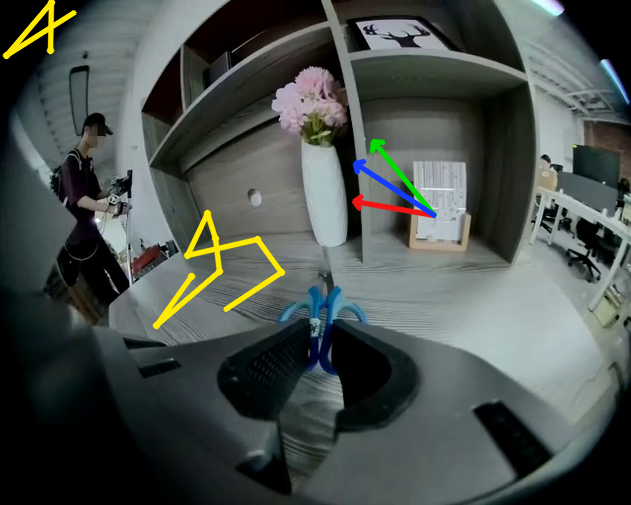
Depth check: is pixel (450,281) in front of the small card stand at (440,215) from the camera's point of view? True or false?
true
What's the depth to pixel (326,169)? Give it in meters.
about 0.223 meters
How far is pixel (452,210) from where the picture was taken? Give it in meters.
about 0.195 meters
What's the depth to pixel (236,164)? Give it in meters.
about 0.350 meters
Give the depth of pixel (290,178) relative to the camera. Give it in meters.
about 0.329 meters
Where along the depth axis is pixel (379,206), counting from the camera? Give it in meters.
about 0.292 meters
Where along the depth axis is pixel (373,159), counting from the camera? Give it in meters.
about 0.255 meters
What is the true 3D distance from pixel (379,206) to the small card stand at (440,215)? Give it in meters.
about 0.120 meters
